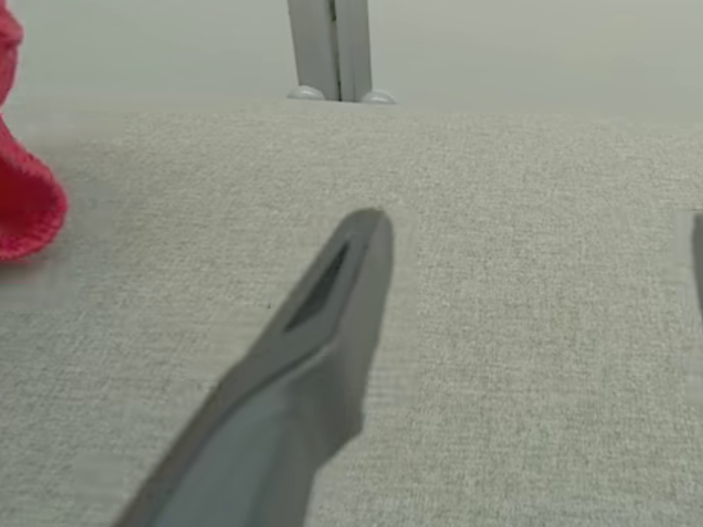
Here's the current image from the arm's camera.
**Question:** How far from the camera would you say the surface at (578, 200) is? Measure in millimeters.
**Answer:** 344

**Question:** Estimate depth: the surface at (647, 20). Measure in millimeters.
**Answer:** 651

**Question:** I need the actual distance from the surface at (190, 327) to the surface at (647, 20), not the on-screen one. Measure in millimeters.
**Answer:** 546

